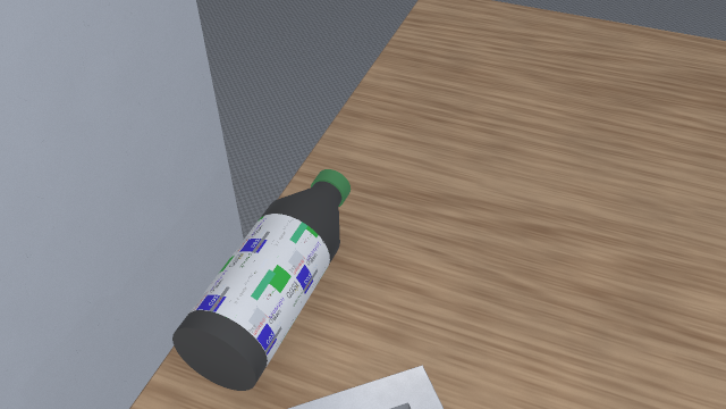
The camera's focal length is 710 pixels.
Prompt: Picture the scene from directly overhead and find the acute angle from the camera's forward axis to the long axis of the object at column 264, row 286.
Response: 25°

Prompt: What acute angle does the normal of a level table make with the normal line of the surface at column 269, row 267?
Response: 19°

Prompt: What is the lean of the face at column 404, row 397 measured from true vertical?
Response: 89°

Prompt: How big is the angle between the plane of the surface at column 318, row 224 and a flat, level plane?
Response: 40°

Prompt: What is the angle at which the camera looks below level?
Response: 44°

